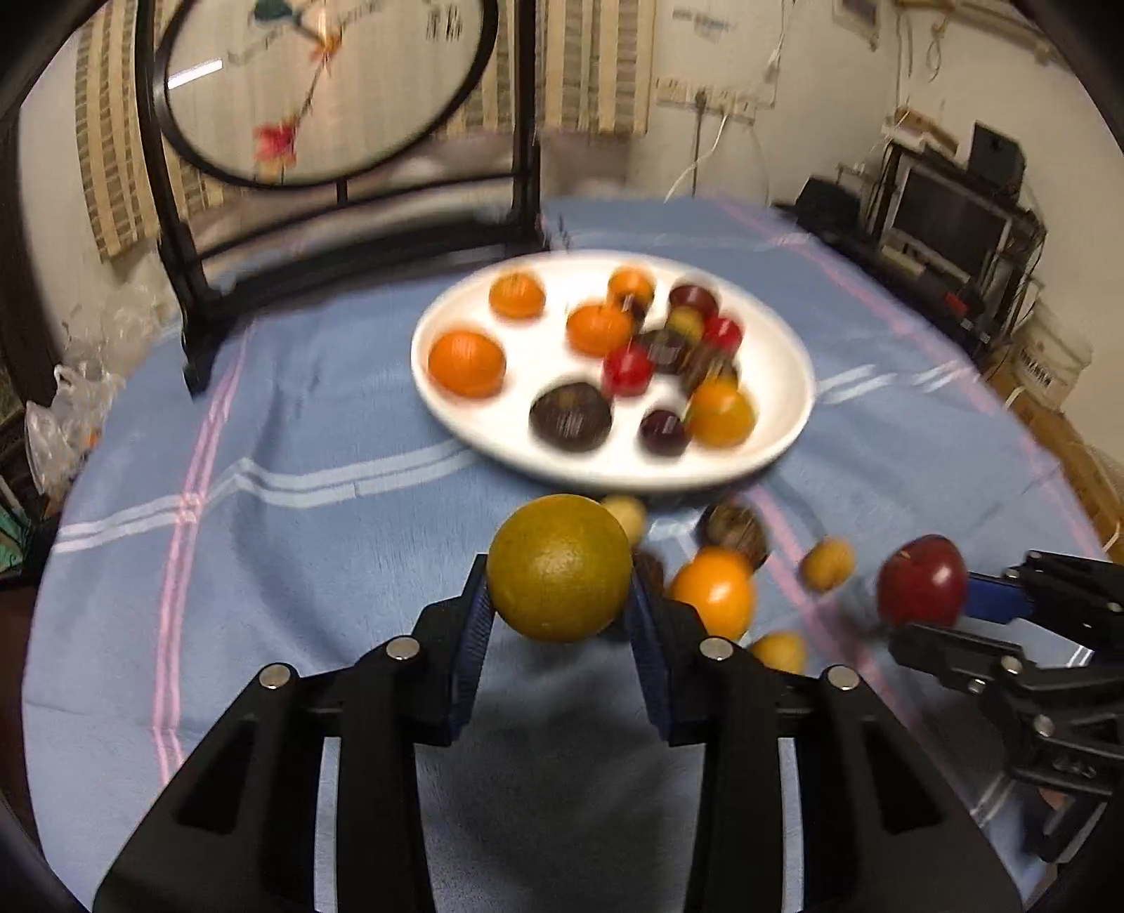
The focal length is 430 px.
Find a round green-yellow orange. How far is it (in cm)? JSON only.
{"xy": [559, 566], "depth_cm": 9.6}
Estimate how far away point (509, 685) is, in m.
0.151
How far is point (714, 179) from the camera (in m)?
1.009
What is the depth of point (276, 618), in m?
0.149
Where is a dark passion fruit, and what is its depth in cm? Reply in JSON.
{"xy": [735, 527], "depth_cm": 18.0}
